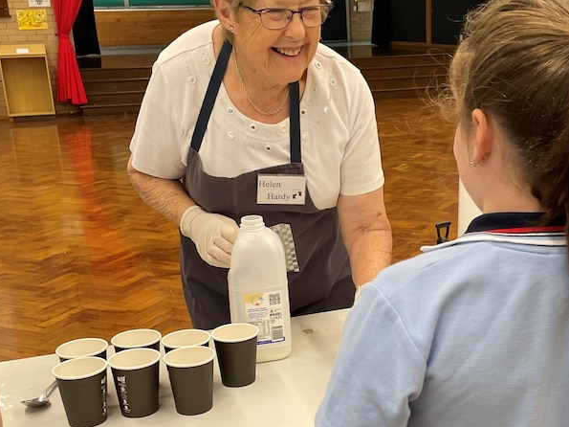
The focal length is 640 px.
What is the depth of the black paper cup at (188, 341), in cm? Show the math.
Edge pixels: (160, 343), (210, 335)
Real span parallel to the image plane ≈ 9.1 cm
Apparent span = √((210 - 160)² + (343 - 335)²) = 51 px
Distance = focal length · real span / apparent span = 640 · 9.1 / 51 = 114.2 cm
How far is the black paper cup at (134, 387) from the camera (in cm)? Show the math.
Edge pixels: (134, 348), (134, 418)
Real span parallel to the image plane ≈ 11.6 cm
Apparent span = 418 - 348 = 70 px
Distance = focal length · real span / apparent span = 640 · 11.6 / 70 = 106.1 cm
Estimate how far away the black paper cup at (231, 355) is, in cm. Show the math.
Edge pixels: (234, 323), (234, 387)
Real span parallel to the image plane ≈ 11.5 cm
Apparent span = 387 - 323 = 64 px
Distance = focal length · real span / apparent span = 640 · 11.5 / 64 = 115.0 cm
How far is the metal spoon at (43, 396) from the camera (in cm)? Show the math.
Edge pixels: (22, 404), (56, 381)
Real span parallel to the image plane ≈ 7.0 cm
Apparent span = √((56 - 22)² + (404 - 381)²) = 41 px
Distance = focal length · real span / apparent span = 640 · 7.0 / 41 = 109.3 cm
